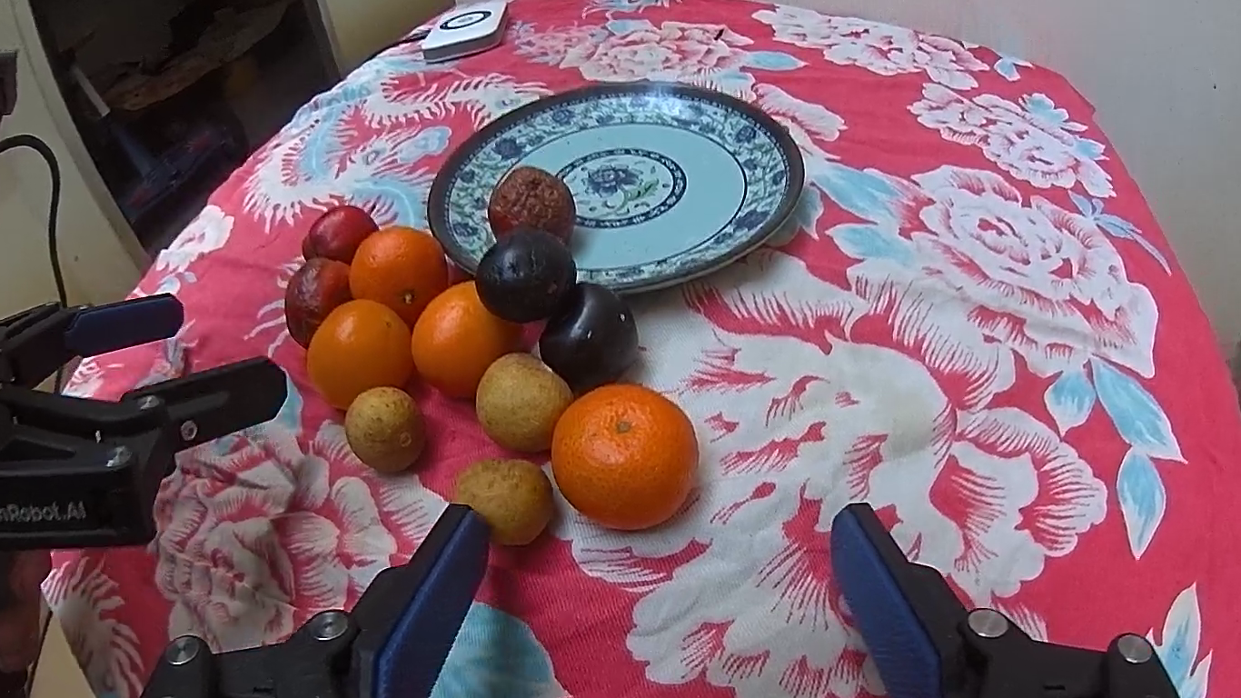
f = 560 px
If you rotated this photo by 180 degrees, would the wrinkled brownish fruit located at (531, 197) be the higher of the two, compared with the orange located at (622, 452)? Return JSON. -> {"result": "no"}
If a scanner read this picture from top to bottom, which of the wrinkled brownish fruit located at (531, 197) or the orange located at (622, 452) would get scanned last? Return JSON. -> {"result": "the orange"}
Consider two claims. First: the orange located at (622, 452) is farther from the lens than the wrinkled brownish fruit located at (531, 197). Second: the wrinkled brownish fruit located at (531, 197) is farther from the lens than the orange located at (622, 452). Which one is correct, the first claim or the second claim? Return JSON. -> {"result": "the second claim"}
